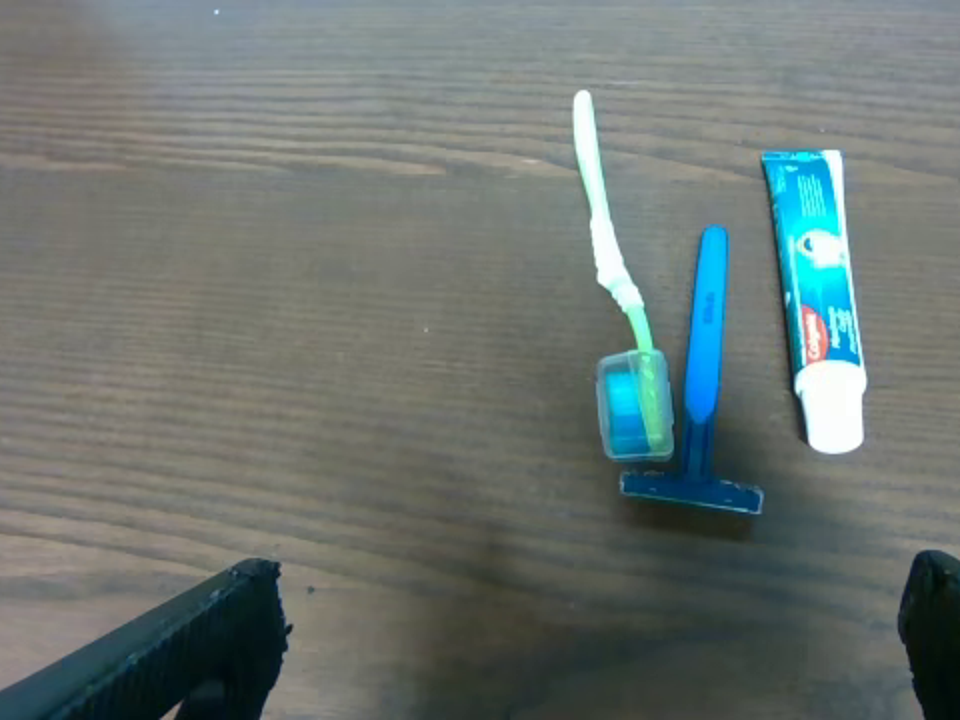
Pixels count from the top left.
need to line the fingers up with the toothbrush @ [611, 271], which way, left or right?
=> right
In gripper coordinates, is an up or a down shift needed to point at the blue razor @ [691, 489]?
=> down
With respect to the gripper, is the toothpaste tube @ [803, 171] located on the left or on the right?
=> right
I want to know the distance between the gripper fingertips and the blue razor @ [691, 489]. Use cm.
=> 10.5 centimeters
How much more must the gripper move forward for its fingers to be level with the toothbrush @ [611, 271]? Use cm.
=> 17.0 centimeters
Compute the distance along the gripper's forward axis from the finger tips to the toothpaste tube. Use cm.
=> 19.3 centimeters
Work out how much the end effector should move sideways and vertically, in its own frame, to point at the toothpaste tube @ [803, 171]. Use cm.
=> right by 8.9 centimeters / up by 2.7 centimeters
